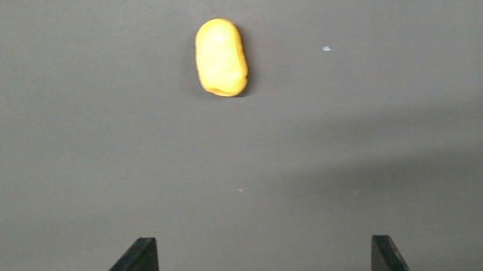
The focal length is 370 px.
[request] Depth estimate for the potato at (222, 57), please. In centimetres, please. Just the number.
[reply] 43
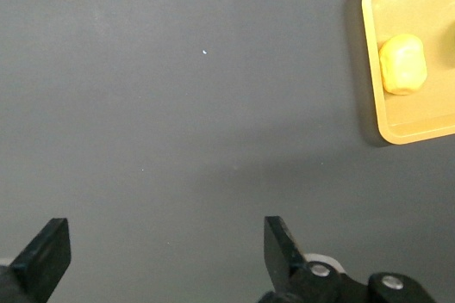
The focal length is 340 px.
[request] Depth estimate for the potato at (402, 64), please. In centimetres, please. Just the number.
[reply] 48
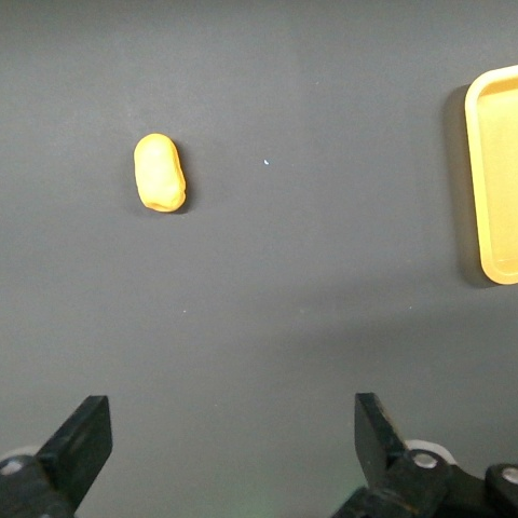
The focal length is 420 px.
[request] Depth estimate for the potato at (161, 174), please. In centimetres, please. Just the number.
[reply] 49
